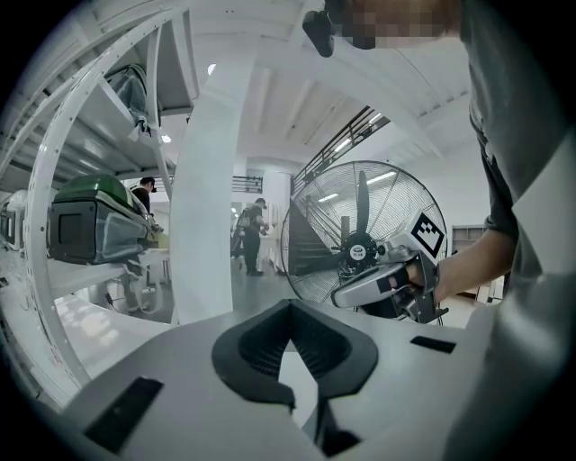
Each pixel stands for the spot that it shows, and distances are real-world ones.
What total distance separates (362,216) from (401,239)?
423 mm

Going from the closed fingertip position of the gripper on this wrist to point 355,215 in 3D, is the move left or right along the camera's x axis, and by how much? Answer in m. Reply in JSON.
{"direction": "right", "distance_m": 0.293}

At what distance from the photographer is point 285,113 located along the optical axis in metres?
3.140

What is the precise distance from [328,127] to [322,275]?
466.5 cm

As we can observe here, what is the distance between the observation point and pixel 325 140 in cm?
421.0

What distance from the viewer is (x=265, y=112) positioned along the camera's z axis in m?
3.085

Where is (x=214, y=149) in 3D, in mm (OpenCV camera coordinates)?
(-313, -342, 499)

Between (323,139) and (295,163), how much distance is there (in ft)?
4.315

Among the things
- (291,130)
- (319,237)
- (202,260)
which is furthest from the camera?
(291,130)

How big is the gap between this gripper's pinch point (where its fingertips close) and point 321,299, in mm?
651

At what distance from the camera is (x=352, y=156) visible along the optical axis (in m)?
3.194

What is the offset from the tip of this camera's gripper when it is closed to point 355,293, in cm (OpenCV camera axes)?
(8.4, 3.2, 4.8)

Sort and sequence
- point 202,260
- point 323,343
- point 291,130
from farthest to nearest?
point 291,130, point 202,260, point 323,343

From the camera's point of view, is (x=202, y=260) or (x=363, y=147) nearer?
(x=202, y=260)

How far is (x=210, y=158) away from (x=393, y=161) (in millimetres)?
4486

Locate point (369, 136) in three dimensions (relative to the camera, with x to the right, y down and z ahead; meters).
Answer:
(1.984, -2.219, 2.581)

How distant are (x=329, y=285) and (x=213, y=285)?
20.98 inches

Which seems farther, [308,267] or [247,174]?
[247,174]

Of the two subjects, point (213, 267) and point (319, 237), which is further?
point (319, 237)

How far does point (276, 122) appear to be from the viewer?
347.9 centimetres

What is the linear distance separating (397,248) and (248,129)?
16.087 ft

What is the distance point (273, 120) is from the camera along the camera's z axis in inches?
132.49

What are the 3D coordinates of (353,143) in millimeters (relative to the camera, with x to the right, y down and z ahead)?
(1964, -2518, 3383)

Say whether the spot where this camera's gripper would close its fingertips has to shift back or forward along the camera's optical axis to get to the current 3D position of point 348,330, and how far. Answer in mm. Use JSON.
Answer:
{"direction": "back", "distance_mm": 51}

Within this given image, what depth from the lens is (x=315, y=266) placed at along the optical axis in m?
0.657

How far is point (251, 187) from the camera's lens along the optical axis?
4.188 metres

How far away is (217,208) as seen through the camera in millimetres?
507
